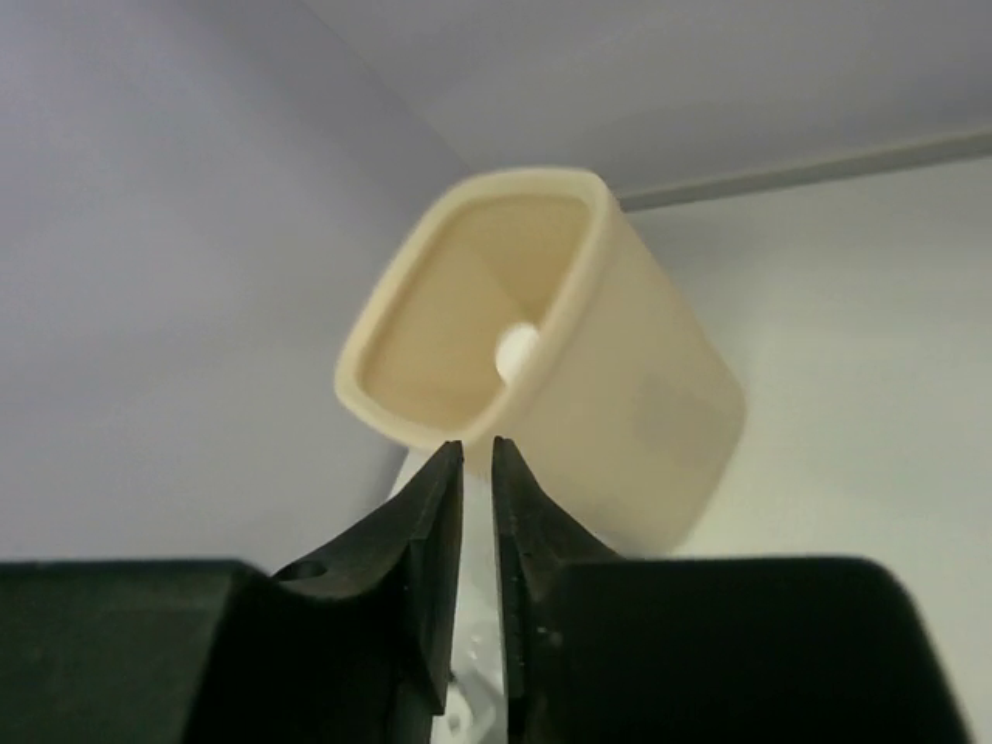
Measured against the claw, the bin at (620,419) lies right.
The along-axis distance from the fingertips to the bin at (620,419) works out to 6 in.
